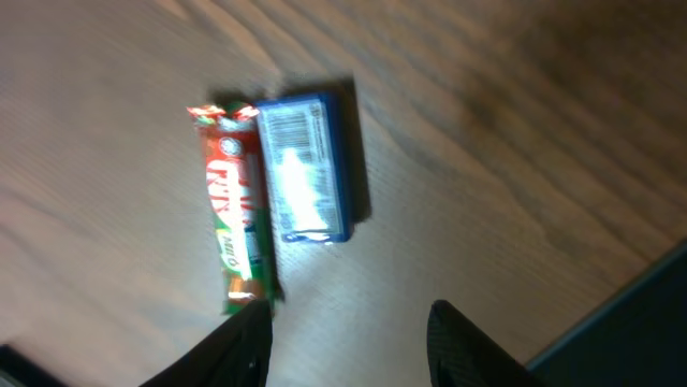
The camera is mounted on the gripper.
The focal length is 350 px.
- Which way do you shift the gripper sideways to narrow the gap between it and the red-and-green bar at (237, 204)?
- left
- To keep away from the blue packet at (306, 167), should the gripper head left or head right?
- right
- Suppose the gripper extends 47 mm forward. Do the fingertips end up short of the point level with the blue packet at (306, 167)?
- yes
